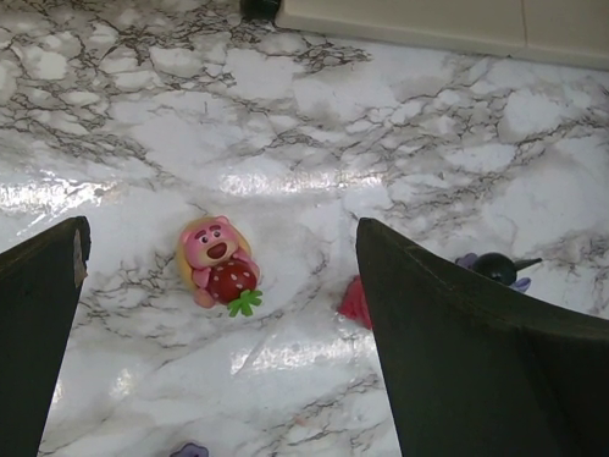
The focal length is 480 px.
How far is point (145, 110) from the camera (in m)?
0.356
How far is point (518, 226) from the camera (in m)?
0.427
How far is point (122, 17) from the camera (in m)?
0.360
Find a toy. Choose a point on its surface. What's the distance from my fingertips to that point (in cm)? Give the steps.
Where the fingertips would meet: pixel (220, 230), depth ≈ 14.9 cm
Toy: pixel (217, 268), depth ≈ 31.2 cm
Forward = object depth - fingertip depth = 31.2 - 14.9 = 16.3 cm
Right of the fingertips ≈ -0.9 cm
Down from the fingertips ≈ 4.5 cm
Distance = √(forward² + right² + down²) = √(16.3² + (-0.9)² + 4.5²) = 16.9 cm
